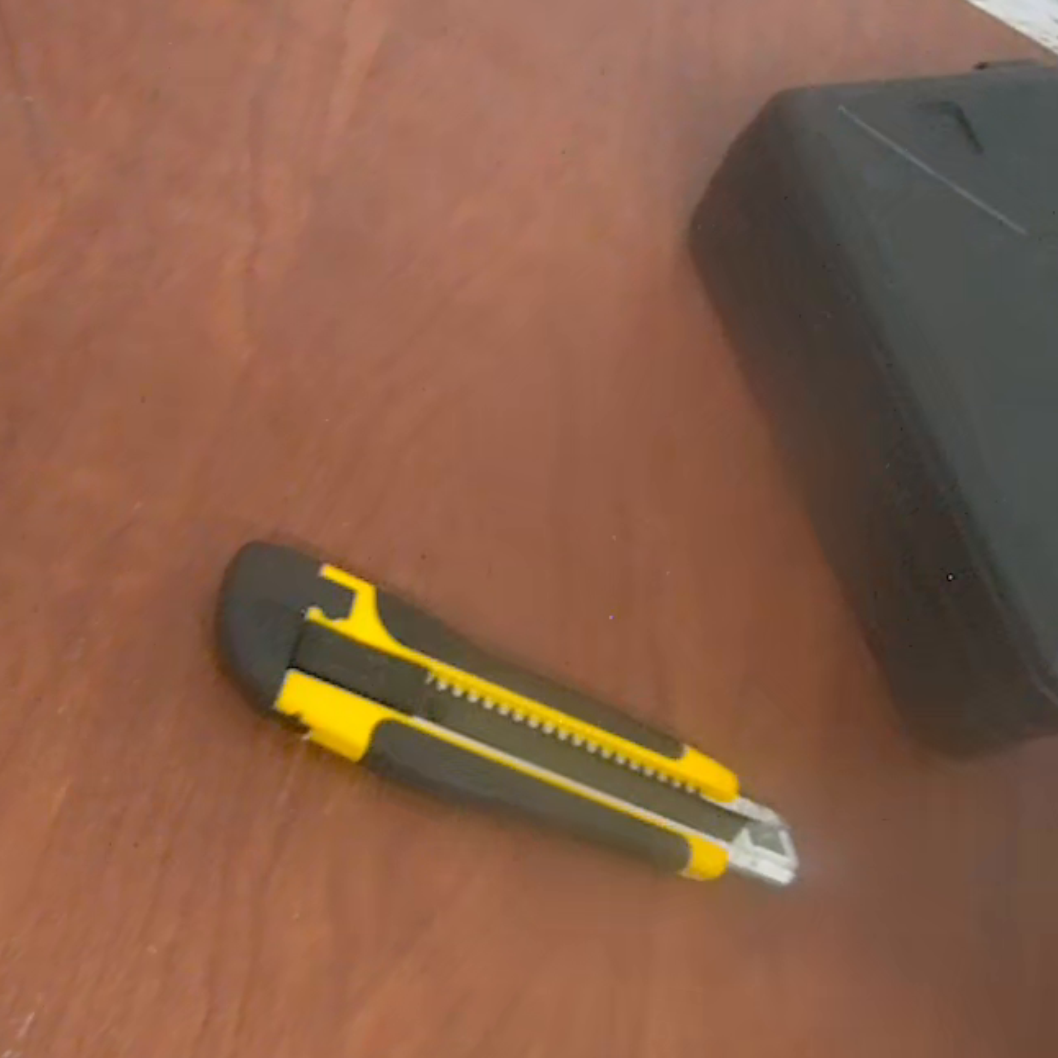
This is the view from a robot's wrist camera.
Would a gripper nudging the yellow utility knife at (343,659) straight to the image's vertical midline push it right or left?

right

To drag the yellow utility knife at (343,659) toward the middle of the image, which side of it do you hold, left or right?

right

